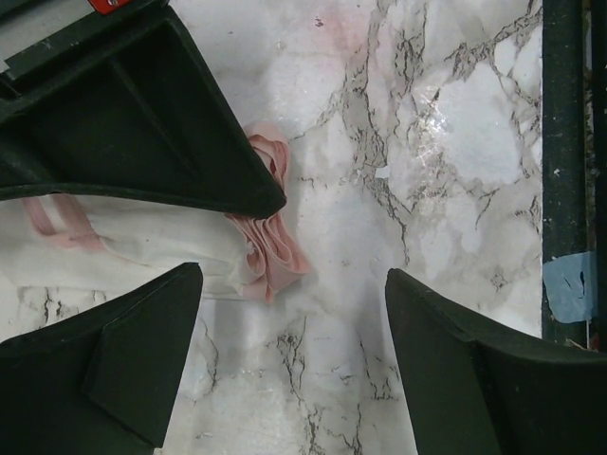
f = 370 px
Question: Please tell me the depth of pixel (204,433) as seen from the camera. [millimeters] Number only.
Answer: 171

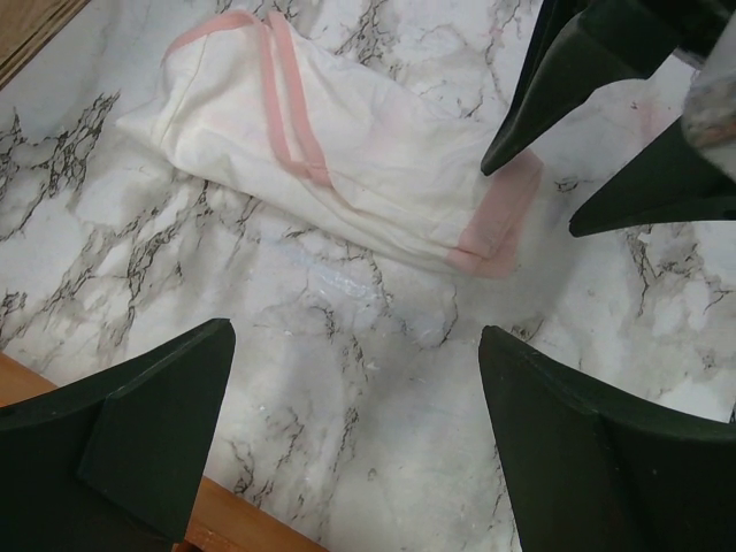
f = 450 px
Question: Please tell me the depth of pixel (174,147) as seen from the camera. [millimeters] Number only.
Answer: 239

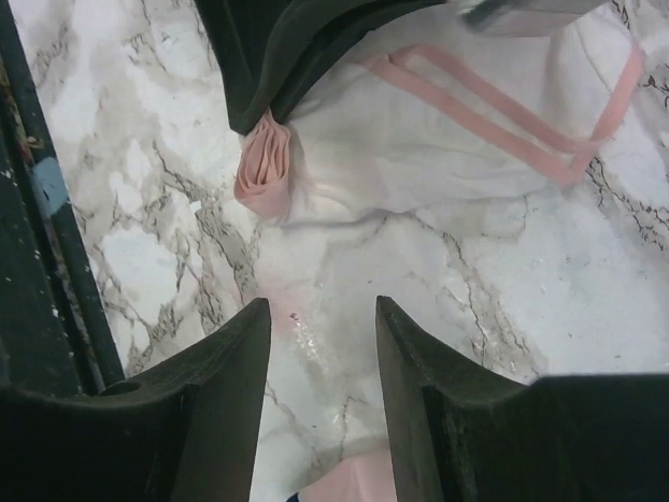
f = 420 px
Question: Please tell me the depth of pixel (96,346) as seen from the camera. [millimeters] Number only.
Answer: 249

